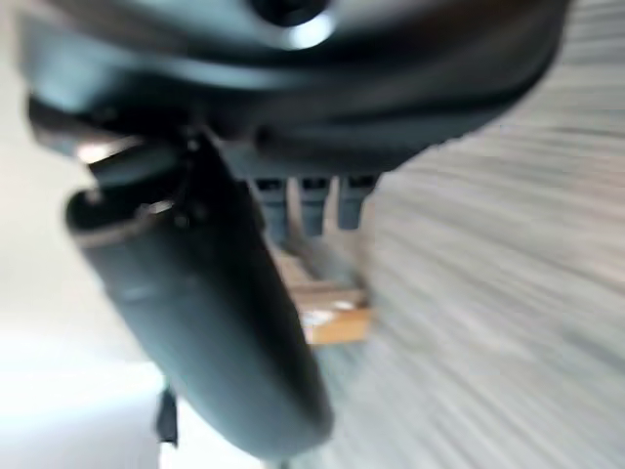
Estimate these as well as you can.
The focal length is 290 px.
Question: Tell me how far into the scene point (270, 149) sits, measured from the camera. Answer in millimetres. Just the number.
Answer: 76

Question: Tell me how far into the scene point (262, 124) sits, measured from the camera. Answer in millimetres. Just the number.
Answer: 67

Question: Tell me how far into the scene point (523, 80) sits, measured from the camera. Answer in millimetres. Just the number.
Answer: 66

Question: Tell me how far into the scene point (253, 422) sits, measured from the camera. Answer in millimetres. Just the number.
Answer: 97

